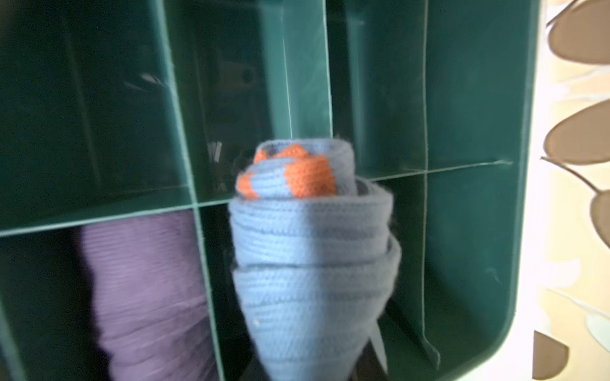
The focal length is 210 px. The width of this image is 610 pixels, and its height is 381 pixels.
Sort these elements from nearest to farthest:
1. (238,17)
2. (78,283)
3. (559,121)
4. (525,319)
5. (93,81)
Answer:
(78,283)
(93,81)
(238,17)
(559,121)
(525,319)

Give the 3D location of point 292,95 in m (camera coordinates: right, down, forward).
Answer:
(-0.013, -0.057, 0.147)

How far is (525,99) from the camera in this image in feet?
0.396

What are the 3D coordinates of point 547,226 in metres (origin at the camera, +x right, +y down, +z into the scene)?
(0.351, 0.058, 0.318)

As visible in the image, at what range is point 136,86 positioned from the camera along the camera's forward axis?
0.408ft

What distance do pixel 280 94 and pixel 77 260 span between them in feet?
0.428

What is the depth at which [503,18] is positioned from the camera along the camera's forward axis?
121mm

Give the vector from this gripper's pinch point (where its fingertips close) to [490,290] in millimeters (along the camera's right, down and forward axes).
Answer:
(123, 17, 52)

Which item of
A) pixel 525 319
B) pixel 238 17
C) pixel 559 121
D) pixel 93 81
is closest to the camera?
pixel 93 81

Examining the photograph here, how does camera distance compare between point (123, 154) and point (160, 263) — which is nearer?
point (160, 263)

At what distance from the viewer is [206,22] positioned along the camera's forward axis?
0.132m

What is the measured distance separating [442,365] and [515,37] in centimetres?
18.3

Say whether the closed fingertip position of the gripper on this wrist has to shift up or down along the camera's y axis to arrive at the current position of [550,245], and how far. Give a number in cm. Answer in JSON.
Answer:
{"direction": "down", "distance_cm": 3.6}

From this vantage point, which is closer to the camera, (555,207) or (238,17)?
(238,17)

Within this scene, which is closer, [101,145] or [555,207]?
[101,145]

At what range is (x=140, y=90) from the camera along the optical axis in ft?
0.411

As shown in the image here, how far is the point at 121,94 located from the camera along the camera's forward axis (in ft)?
0.401

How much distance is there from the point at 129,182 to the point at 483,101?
225 millimetres

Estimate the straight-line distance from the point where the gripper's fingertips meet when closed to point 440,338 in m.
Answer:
0.109

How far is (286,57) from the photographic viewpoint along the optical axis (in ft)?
0.484

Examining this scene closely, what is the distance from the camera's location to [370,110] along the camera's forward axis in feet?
0.559

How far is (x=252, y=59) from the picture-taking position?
0.144m

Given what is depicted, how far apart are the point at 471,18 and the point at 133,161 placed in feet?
0.730

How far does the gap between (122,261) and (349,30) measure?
190 mm

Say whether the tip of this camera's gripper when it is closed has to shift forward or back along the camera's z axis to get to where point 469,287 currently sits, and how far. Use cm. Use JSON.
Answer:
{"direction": "forward", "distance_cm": 6.6}

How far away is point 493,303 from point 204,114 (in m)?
0.225

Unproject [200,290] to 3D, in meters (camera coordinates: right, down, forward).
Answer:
(-0.049, 0.044, 0.094)
